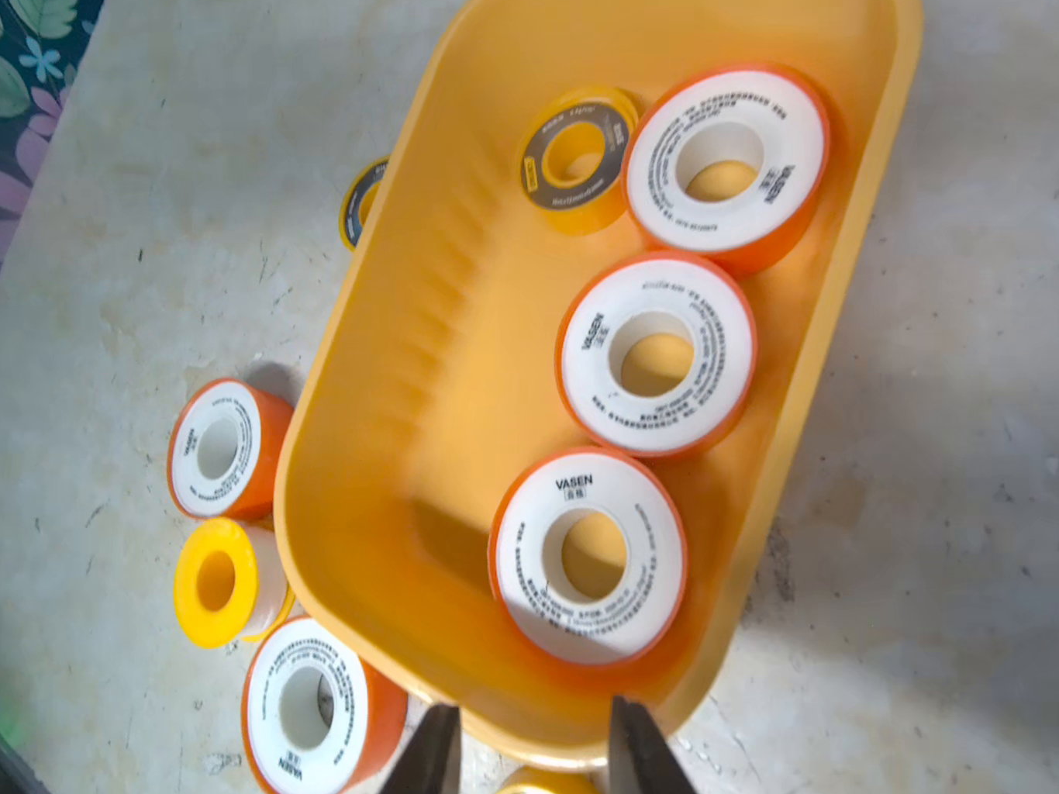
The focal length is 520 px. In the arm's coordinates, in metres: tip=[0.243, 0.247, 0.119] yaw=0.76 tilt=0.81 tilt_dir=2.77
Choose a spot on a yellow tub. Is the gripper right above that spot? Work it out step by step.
Yellow tub: at (430, 410)
Where the gripper would land: (625, 668)
Offset right in the picture ≈ -0.087 m
Offset up in the picture ≈ 0.095 m
Picture right, in the arm's axes = (cos(yaw), sin(yaw)) = (cos(0.76), sin(0.76)) = (0.725, 0.689)
Picture up, in the arm's axes = (-sin(yaw), cos(yaw)) = (-0.689, 0.725)
Move = offset right × picture right + offset up × picture up = -0.087 × (0.725, 0.689) + 0.095 × (-0.689, 0.725) = (-0.129, 0.009) m
Target = tip + move = (0.243, 0.247) + (-0.129, 0.009) = (0.114, 0.256) m
Length of the move = √((-0.129)² + 0.009²) = 0.129 m
Lined up (within 0.02 m)? 0.129 ≥ 0.02, so no
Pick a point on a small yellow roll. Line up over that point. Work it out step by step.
Small yellow roll: at (229, 571)
Where the gripper would land: (625, 668)
Offset right in the picture ≈ -0.199 m
Offset up in the picture ≈ 0.027 m
Picture right, in the arm's axes = (cos(yaw), sin(yaw)) = (cos(0.76), sin(0.76)) = (0.725, 0.689)
Picture up, in the arm's axes = (-sin(yaw), cos(yaw)) = (-0.689, 0.725)
Move = offset right × picture right + offset up × picture up = -0.199 × (0.725, 0.689) + 0.027 × (-0.689, 0.725) = (-0.163, -0.118) m
Target = tip + move = (0.243, 0.247) + (-0.163, -0.118) = (0.080, 0.129) m
Length of the move = √((-0.163)² + (-0.118)²) = 0.201 m
Lined up before the move (within 0.02 m)? 0.201 ≥ 0.02, so no
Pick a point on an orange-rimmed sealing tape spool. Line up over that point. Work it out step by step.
Orange-rimmed sealing tape spool: at (229, 433)
Where the gripper would land: (625, 668)
Offset right in the picture ≈ -0.208 m
Offset up in the picture ≈ 0.094 m
Picture right, in the arm's axes = (cos(yaw), sin(yaw)) = (cos(0.76), sin(0.76)) = (0.725, 0.689)
Picture up, in the arm's axes = (-sin(yaw), cos(yaw)) = (-0.689, 0.725)
Move = offset right × picture right + offset up × picture up = -0.208 × (0.725, 0.689) + 0.094 × (-0.689, 0.725) = (-0.216, -0.075) m
Target = tip + move = (0.243, 0.247) + (-0.216, -0.075) = (0.027, 0.172) m
Length of the move = √((-0.216)² + (-0.075)²) = 0.229 m
Lined up before the move (within 0.02 m)? 0.229 ≥ 0.02, so no
